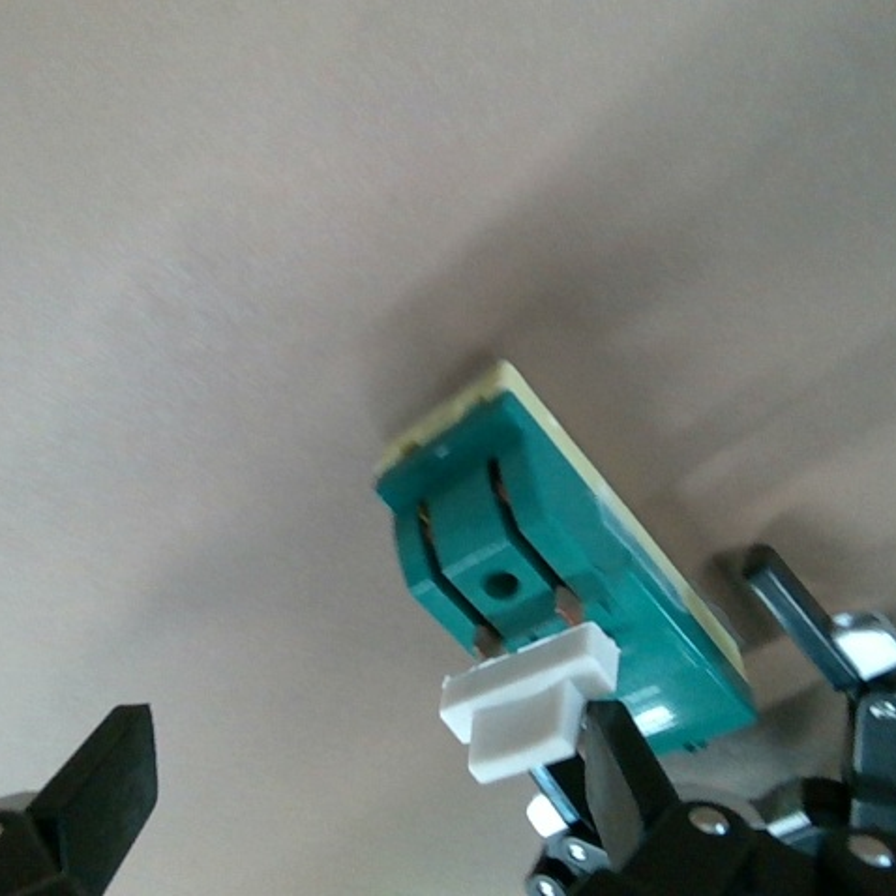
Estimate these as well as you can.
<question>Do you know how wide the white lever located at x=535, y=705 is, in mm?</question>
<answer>around 25 mm</answer>
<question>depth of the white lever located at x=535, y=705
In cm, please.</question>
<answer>around 16.1 cm</answer>
